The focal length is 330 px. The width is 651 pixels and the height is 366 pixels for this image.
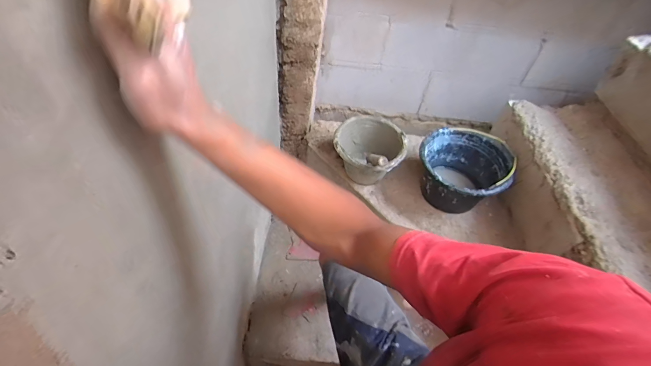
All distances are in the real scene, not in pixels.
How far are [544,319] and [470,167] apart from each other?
1034mm

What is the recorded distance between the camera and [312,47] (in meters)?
1.065

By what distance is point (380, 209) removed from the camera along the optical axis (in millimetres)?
1160

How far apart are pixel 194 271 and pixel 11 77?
418 millimetres

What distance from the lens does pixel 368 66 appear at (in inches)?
53.08

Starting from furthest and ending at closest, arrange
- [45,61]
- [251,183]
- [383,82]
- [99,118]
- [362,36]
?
[383,82] → [362,36] → [251,183] → [99,118] → [45,61]

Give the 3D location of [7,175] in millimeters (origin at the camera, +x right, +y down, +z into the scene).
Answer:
(-195, -4, 201)

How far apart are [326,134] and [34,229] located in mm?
1179

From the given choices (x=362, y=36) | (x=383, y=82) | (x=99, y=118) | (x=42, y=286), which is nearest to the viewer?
(x=42, y=286)

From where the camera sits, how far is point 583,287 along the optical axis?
0.801 ft

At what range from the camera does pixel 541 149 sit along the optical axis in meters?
1.006

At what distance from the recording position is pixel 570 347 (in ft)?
0.742

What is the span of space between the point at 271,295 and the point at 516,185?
36.05 inches

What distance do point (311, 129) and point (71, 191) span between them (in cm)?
114.1

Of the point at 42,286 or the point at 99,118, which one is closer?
the point at 42,286

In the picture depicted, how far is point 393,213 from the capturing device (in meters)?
1.155

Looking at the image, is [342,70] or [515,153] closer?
[515,153]

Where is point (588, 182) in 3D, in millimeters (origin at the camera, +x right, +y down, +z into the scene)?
(723, -2, 899)

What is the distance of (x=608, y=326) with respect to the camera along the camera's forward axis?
0.222 metres

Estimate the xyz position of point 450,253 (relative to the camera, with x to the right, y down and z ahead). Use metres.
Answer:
(0.128, 0.072, 0.335)

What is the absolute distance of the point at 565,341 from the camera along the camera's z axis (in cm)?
22.9

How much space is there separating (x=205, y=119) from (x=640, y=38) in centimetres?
123.5

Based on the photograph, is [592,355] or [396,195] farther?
[396,195]
